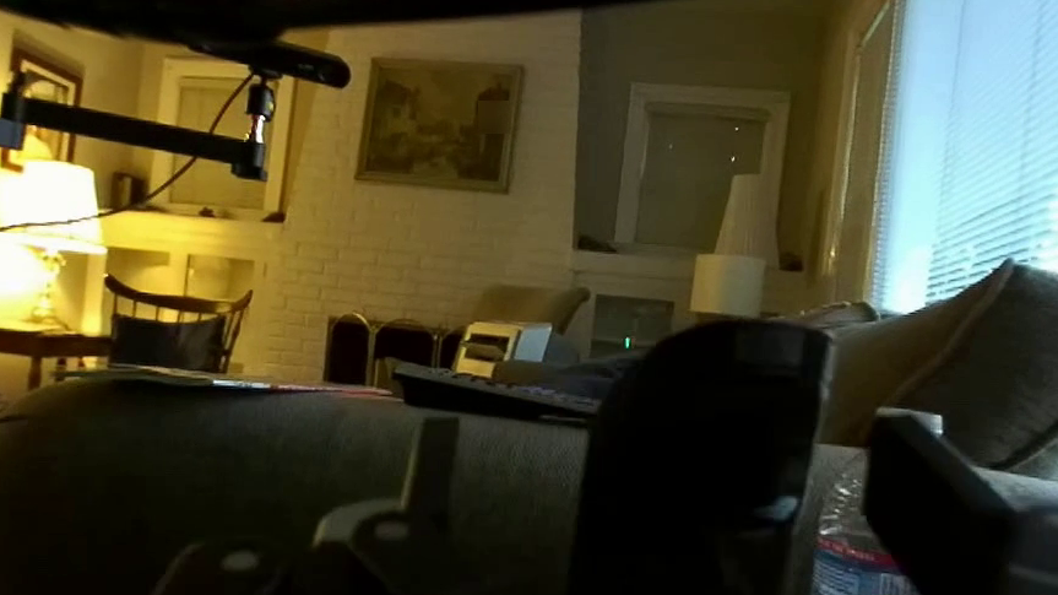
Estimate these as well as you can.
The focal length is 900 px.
Side to side, the width of the framed painting located at column 440, row 124 is about 0.70m.
The camera is separated from the framed painting located at column 440, row 124 by 4.02m.
The lit lamp located at column 59, row 207 has a depth from the camera of 4.28m.
